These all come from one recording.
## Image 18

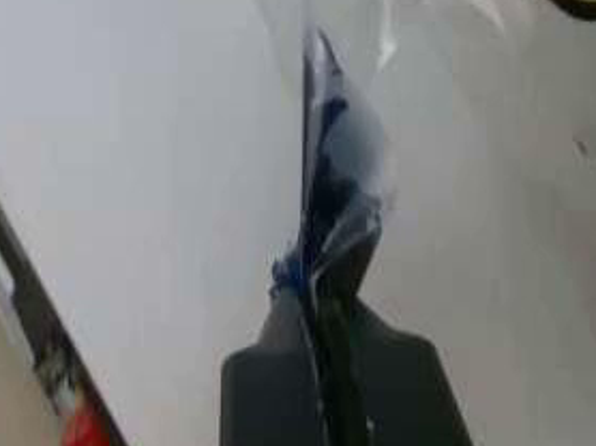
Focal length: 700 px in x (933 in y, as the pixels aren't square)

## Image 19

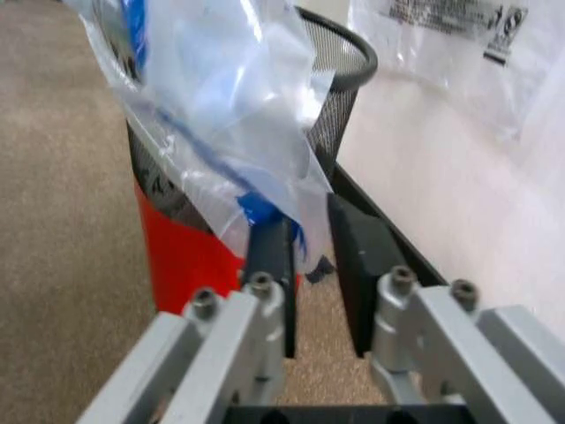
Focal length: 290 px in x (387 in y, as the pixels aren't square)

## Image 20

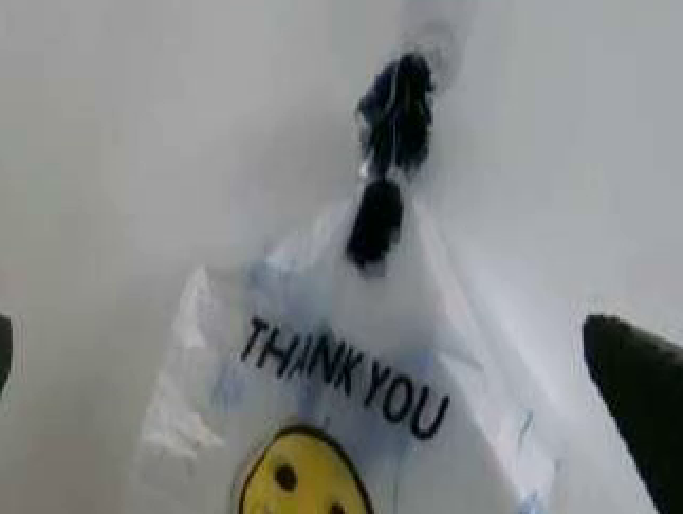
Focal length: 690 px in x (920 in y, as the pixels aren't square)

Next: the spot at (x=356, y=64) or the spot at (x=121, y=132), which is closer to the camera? spot at (x=356, y=64)
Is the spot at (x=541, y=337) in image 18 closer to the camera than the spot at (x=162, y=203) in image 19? no
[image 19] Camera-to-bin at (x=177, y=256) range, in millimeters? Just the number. 262
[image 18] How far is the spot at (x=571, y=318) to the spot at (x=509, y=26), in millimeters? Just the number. 142
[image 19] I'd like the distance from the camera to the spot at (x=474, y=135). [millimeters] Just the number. 367
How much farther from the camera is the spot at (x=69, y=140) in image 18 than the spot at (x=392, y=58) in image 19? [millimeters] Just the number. 260
